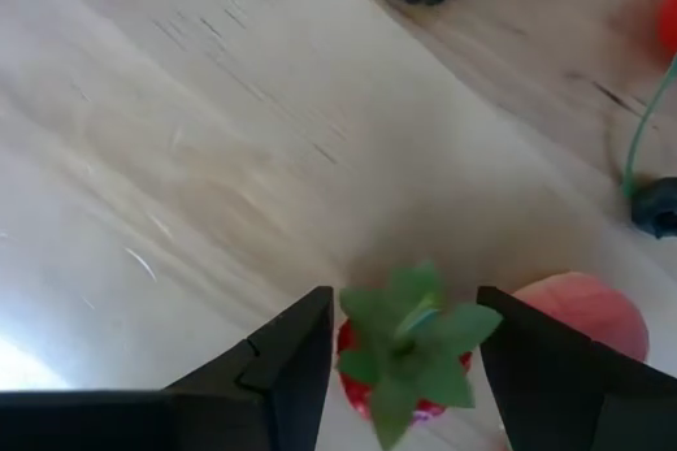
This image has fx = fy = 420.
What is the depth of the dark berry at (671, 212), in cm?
9.8
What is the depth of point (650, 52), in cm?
9.6
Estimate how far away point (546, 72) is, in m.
0.098
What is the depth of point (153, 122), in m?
0.099
